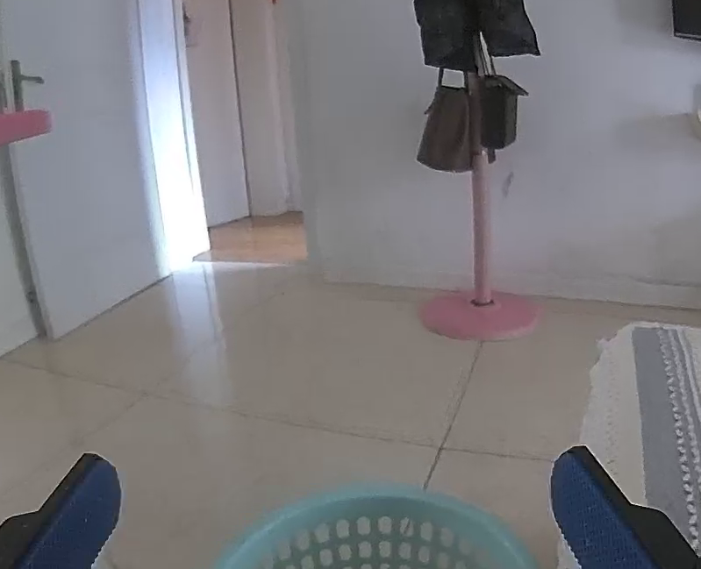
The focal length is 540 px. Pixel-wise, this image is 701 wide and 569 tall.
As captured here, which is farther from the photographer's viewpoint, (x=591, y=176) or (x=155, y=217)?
(x=155, y=217)

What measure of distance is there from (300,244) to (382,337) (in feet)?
4.15

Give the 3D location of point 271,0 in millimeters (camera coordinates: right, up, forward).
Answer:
(-500, 1853, 3145)

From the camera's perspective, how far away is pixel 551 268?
5.865 ft

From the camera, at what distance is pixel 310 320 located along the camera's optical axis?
1790mm

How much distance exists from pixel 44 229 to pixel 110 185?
15.75 inches

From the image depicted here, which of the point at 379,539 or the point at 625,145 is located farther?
the point at 625,145

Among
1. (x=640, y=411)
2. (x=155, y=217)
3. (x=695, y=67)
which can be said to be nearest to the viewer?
(x=640, y=411)

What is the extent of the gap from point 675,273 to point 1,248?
2350 mm

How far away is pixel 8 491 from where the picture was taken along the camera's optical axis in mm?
959

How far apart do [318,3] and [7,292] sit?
1.53m

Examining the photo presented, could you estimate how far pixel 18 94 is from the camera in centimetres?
153.5

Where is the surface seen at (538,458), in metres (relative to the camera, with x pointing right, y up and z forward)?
(0.381, -0.347, 1.007)

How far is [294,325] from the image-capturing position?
176.3 centimetres

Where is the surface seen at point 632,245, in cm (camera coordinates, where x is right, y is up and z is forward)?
(95.2, 14.1, 165.2)

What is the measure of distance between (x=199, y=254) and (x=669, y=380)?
99.68 inches

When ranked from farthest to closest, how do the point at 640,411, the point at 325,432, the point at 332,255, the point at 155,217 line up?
the point at 155,217
the point at 332,255
the point at 325,432
the point at 640,411

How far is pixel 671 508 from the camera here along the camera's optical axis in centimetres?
32.7

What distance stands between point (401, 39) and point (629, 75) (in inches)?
30.52

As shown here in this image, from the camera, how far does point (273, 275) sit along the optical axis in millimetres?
2283

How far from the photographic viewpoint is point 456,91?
1.44m

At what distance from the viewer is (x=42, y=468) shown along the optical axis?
104.3 centimetres
